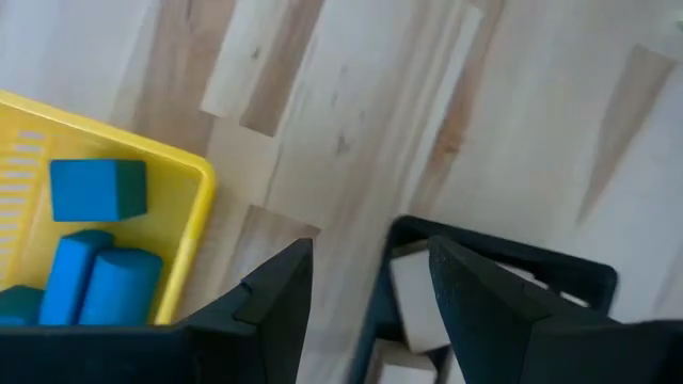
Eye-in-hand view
Question: how far ahead along the gripper direction is the cube at (98, 186)
No need to be exact.
Answer: Something like 0.06 m.

Question: How big is the sideways gap from the hand to the yellow basket at (46, 133), and which way? No need to be exact.
Answer: 0.17 m left or so.

Question: Distance from the jaw tips to the yellow basket at (46, 133) along the approach axis? No need to be exact.
Answer: About 0.08 m along the axis.

Question: lateral offset of the cube at (98, 186) from the gripper fingers? No need to be exact.
Answer: 0.13 m left or so.

Question: To aim the TCP right at the yellow basket at (46, 133), is that up or down in the image?
Answer: I'd say up.

